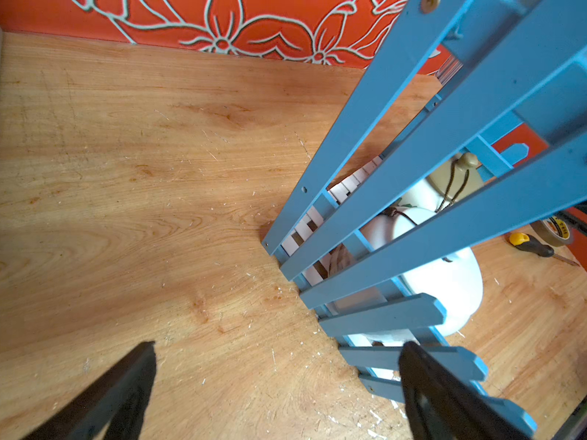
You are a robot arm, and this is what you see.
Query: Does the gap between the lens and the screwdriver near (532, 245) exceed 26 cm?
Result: Yes.
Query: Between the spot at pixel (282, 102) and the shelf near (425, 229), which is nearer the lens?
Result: The shelf near (425, 229).
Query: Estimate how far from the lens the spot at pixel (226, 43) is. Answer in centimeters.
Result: Roughly 46 cm.
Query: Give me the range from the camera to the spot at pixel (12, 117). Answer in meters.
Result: Roughly 0.27 m.
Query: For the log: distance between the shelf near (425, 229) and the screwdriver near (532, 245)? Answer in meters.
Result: Roughly 0.53 m.
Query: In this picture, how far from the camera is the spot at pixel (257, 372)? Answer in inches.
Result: Roughly 10 in.
